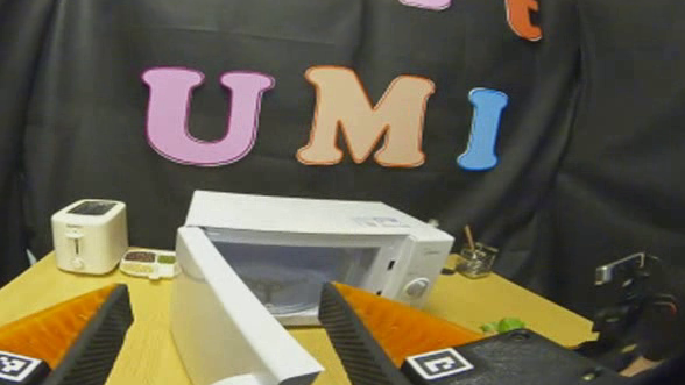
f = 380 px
> If you measured from the camera, how much farther would the spot at pixel (240, 128) be than the spot at pixel (37, 271)?
311 mm more distance.
> Could you estimate how far the spot at pixel (492, 168) is from the camera?
Estimated at 1025 mm.
> how far apart the spot at pixel (240, 128) and the spot at pixel (37, 271)
That's roughly 594 mm.
> What's the distance to the spot at pixel (389, 114) from the camera position?
It's 951 mm away.
> How far off is the spot at pixel (136, 201) from whoever took this picture?
That's 815 mm.
> Work out how far the spot at pixel (224, 16) is from the camera's viewpoint.
Looks like 760 mm.
